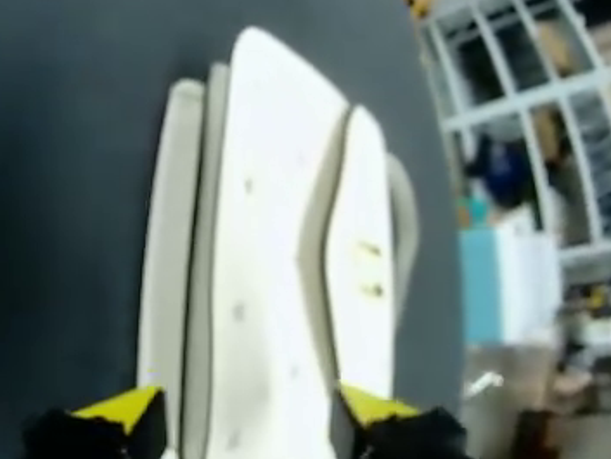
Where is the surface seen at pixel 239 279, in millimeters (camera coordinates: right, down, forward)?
(-23, 18, 127)

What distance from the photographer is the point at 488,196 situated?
2830mm

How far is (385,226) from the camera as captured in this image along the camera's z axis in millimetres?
212

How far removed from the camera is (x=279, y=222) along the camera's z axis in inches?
5.80

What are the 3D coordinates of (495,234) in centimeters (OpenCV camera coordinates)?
(86.6, 1.2, 151.4)

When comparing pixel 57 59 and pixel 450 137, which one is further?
pixel 450 137

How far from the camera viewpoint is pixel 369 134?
0.709 feet

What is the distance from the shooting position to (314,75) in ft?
0.607

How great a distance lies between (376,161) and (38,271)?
0.618 ft

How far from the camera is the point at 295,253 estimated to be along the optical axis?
0.495ft

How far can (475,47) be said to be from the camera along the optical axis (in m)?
3.323

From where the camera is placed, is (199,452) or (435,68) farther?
(435,68)

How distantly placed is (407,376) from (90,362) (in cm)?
27.2

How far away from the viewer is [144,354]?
0.146 meters

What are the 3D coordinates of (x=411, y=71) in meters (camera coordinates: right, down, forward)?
(0.150, -0.214, 0.459)

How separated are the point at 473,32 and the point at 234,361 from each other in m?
4.175

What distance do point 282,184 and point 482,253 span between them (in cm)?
166.1

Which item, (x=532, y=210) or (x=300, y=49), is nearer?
(x=300, y=49)

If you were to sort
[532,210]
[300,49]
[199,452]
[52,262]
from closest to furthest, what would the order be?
1. [199,452]
2. [52,262]
3. [300,49]
4. [532,210]

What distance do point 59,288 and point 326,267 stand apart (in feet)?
0.377

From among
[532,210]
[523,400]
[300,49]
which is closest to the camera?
[300,49]

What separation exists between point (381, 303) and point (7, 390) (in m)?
0.185

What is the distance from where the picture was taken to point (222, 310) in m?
0.119
